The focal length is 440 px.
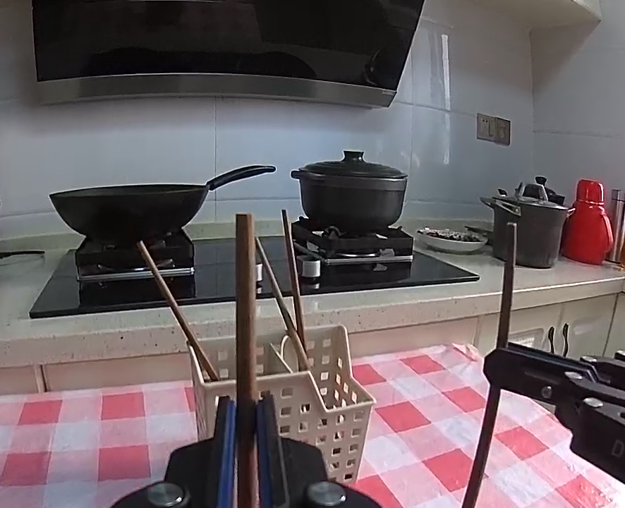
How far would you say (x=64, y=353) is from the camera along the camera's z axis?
480 millimetres

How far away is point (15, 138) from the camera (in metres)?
0.881

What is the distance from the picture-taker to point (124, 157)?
3.307ft

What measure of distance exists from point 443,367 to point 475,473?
18.21 inches

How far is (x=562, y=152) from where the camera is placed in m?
1.418

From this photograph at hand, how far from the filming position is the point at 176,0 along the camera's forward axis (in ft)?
2.596

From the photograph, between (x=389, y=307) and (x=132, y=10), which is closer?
(x=389, y=307)

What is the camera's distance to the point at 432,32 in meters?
1.282

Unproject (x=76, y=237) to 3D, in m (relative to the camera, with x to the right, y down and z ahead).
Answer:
(-0.585, -0.053, 0.978)

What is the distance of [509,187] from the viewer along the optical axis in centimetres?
153.6

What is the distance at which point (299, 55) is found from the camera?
3.240 ft

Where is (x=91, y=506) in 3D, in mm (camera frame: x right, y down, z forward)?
(-201, 234, 317)

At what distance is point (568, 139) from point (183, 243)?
4.616ft

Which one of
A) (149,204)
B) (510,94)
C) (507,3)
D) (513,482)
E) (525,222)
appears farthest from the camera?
(510,94)

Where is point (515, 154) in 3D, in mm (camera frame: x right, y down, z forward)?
(783, -391, 1518)

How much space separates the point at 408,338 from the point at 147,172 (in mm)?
752

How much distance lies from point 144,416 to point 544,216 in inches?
37.05

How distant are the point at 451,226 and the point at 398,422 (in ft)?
3.220

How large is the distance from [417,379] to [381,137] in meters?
0.857

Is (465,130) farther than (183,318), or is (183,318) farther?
(465,130)

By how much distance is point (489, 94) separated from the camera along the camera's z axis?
1.419 metres

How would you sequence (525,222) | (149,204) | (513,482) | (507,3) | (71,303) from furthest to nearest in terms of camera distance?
(507,3)
(525,222)
(149,204)
(71,303)
(513,482)

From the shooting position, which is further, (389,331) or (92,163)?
(92,163)
